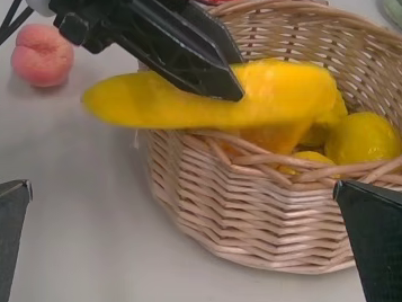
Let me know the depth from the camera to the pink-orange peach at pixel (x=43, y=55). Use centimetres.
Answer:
about 36.6 cm
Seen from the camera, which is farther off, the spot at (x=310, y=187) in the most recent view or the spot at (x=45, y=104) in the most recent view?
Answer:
the spot at (x=45, y=104) in the most recent view
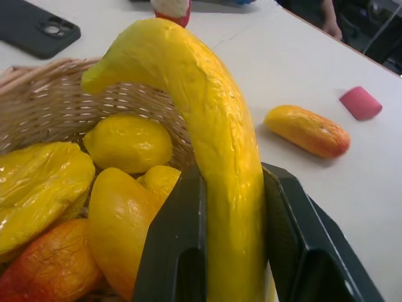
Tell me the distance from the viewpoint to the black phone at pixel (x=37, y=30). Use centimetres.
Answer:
about 36.3 cm
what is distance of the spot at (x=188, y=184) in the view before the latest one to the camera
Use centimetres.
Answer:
about 25.3 cm
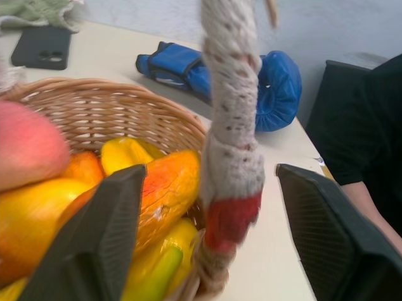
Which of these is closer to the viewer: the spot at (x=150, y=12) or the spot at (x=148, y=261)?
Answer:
the spot at (x=148, y=261)
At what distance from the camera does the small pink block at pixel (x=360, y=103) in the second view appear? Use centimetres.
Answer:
about 42.4 cm
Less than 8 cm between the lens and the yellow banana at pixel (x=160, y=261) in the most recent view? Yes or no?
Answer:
no
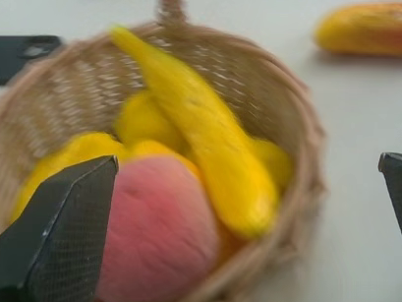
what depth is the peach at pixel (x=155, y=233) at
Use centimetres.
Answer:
about 15.9 cm
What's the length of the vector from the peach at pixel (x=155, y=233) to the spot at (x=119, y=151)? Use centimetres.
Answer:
about 12.1 cm
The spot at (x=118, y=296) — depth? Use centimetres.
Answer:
about 15.0 cm
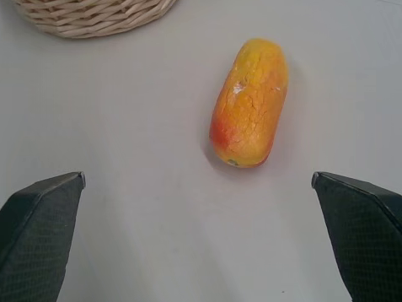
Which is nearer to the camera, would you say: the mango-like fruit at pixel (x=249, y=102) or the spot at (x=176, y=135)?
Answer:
the mango-like fruit at pixel (x=249, y=102)
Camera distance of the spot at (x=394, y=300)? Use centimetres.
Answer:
about 6.8 cm
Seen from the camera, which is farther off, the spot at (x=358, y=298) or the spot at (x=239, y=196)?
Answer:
the spot at (x=239, y=196)
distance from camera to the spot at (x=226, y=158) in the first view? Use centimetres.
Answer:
about 22.7 cm
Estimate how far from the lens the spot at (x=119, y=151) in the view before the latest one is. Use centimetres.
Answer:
about 26.9 cm
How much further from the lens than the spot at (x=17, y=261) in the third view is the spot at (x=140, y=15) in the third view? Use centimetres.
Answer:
about 40.1 cm
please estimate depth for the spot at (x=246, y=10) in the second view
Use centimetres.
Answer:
about 57.3 cm
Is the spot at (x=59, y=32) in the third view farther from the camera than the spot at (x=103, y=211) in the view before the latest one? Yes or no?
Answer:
yes
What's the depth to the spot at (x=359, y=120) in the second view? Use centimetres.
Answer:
about 42.4 cm
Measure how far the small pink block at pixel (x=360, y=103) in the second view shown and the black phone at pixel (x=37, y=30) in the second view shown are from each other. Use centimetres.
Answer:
about 52.9 cm
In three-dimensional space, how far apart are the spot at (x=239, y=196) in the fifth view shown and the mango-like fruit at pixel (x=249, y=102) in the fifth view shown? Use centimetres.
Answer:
about 6.5 cm
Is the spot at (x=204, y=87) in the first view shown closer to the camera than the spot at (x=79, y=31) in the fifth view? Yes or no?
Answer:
yes
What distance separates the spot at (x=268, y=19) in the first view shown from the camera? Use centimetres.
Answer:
about 36.2 cm
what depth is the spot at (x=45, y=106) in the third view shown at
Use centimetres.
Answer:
about 20.8 cm
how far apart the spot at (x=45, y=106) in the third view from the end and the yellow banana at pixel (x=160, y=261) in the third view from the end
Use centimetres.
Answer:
about 15.9 cm
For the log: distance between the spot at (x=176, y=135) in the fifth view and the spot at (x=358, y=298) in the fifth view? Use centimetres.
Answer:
about 20.0 cm
